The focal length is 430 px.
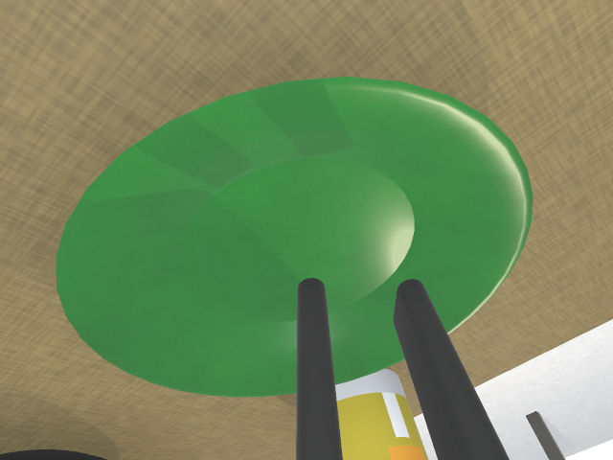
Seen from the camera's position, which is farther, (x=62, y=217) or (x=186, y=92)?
(x=62, y=217)

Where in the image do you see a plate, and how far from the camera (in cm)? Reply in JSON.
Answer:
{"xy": [281, 214], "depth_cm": 14.3}

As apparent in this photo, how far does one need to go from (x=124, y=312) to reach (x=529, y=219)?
13.9 centimetres

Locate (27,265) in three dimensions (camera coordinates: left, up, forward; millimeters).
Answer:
(93, -12, 143)

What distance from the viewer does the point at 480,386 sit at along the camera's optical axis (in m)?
2.132

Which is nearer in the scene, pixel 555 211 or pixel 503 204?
pixel 503 204

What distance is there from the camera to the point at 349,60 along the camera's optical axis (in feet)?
0.374

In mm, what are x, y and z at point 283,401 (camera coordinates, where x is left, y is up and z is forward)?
(13, -102, 256)

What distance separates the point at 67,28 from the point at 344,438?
0.209 metres

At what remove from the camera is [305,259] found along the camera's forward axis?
0.161 m

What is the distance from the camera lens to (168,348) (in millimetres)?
166

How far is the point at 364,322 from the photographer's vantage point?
7.55 inches

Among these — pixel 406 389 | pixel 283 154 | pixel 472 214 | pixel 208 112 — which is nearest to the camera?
pixel 208 112

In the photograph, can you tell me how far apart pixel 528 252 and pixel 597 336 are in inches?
87.10

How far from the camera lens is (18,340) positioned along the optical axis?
0.169 metres

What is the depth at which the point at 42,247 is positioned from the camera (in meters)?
0.139

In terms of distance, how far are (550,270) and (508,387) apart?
2348 mm

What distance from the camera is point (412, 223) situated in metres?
0.159
